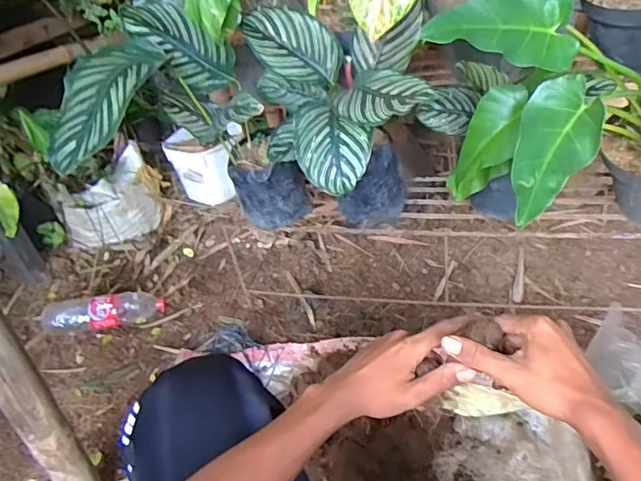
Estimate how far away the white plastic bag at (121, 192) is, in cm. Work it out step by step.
Endpoints: (70, 240), (161, 200)
Actual size ≈ 33.6 cm
Size in the image = √((161 - 70)² + (240 - 200)²) = 99 px
Focal length ≈ 510 px
Distance from the camera = focal length · actual size / size in the image = 510 · 33.6 / 99 = 173.1 cm
